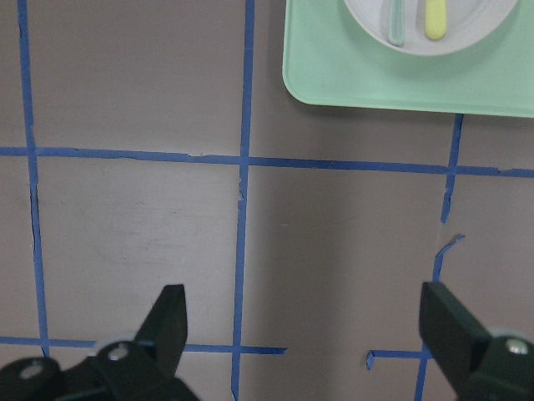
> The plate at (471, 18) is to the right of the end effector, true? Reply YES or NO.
YES
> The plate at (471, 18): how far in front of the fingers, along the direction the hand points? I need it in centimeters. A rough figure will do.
30 centimeters
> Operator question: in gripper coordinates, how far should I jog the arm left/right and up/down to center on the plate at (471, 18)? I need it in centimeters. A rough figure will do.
19 centimeters to the right; 17 centimeters up
